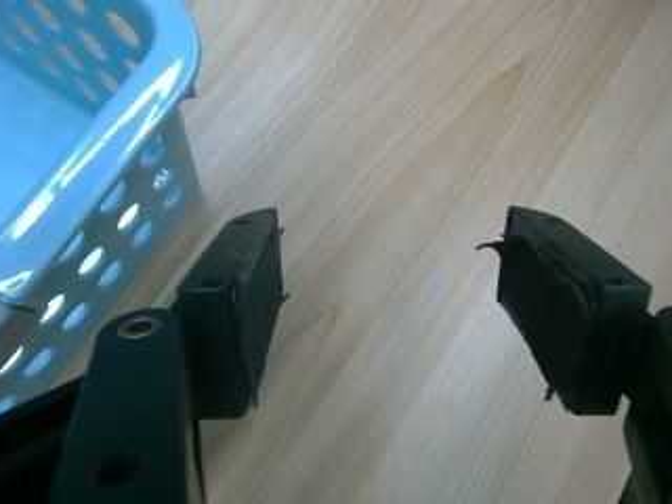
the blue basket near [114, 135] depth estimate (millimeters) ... 86
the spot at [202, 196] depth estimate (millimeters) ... 172
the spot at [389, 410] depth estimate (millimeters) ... 159
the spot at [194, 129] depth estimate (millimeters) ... 179
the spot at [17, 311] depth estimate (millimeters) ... 79
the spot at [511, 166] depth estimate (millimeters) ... 192
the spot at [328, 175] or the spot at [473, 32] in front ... spot at [328, 175]
